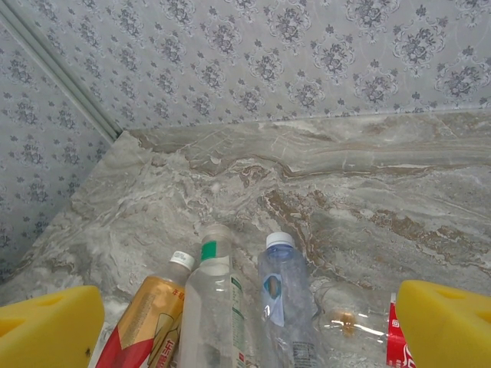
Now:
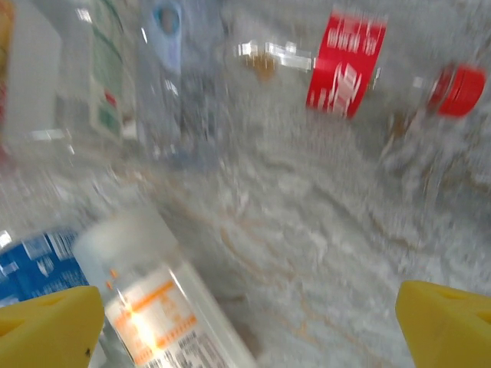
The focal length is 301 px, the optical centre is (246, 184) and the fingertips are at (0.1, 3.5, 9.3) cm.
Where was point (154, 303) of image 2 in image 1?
out of view
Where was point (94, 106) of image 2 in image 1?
[235, 362]
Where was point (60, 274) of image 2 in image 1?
out of view
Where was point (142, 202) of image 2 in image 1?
out of view
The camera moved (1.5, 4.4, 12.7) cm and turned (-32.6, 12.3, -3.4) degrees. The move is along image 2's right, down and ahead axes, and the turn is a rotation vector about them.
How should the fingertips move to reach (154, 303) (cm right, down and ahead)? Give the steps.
Match in image 1: out of view, so can't triangulate
Depth ≈ 16.1 cm
Right of the camera = (x - centre x) × depth / focal length = (154 - 246) × 16.1 / 301 = -4.9 cm
Down from the camera = (y - centre y) × depth / focal length = (303 - 184) × 16.1 / 301 = 6.4 cm
Offset = (right, down, depth) - fingertips = (-4.9, 6.4, 16.1) - (0.1, 3.5, 9.3) = (-5.0, 2.9, 6.8) cm
Between the fingers? no
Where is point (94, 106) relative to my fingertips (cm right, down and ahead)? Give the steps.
Match in image 1: (235, 362)
Lens distortion: small
Without the rotation = (235, 362) rotated by (32.6, -12.3, 3.4) degrees = (169, 173)
Shift in x = 169 - 94 = 75 px
Pixels from centre = 169 - 246 = -77 px
Depth = (focal length × move right - pixels from centre × move ahead) / shift = (301 × 1.5 - (-77) × 12.7) / 75 = (451.5 - (-977.9)) / 75 = 1429.4 / 75 = 19.1 cm
Right of the camera = (x - centre x) × depth / focal length = (94 - 246) × 19.1 / 301 = -9.6 cm
Down from the camera = (y - centre y) × depth / focal length = (106 - 184) × 19.1 / 301 = -4.9 cm
Offset = (right, down, depth) - fingertips = (-9.6, -4.9, 19.1) - (0.1, 3.5, 9.3) = (-9.7, -8.4, 9.8) cm
Between the fingers? no
